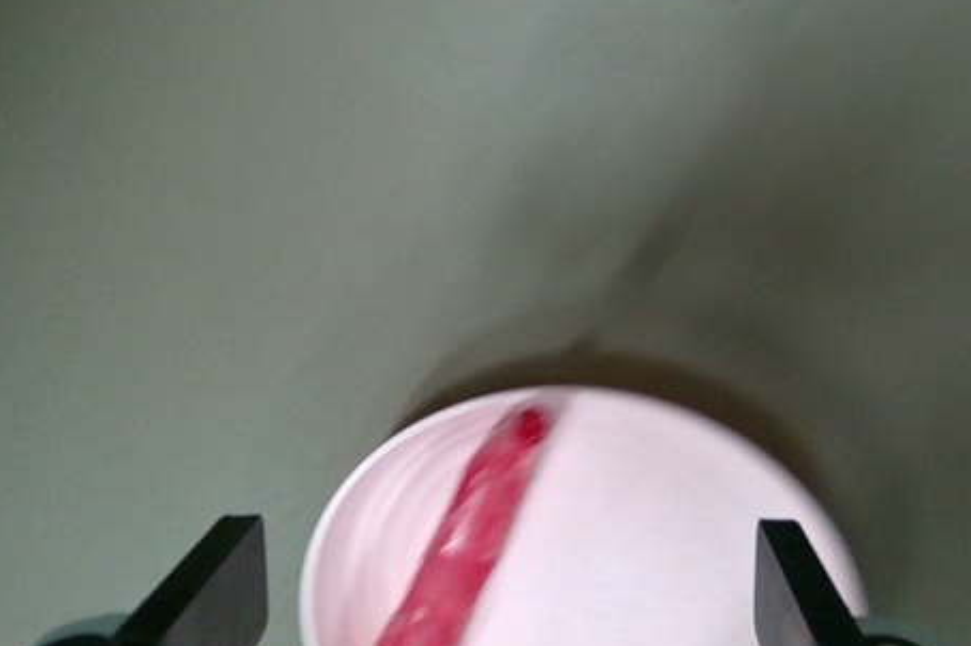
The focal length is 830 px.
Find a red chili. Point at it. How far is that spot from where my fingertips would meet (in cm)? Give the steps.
Where the fingertips would meet: at (515, 536), depth ~ 16.4 cm
Red chili: at (454, 561), depth ~ 29.3 cm
Forward = object depth - fingertip depth = 29.3 - 16.4 = 12.9 cm
Right of the fingertips ~ -3.0 cm
Down from the fingertips ~ 5.8 cm
Distance = sqrt(forward**2 + right**2 + down**2) = sqrt(12.9**2 + (-3.0)**2 + 5.8**2) = 14.5 cm
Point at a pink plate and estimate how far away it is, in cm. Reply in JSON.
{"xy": [627, 533], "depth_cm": 29.4}
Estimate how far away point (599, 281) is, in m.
0.280
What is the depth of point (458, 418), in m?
0.276
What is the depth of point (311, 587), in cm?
29.8
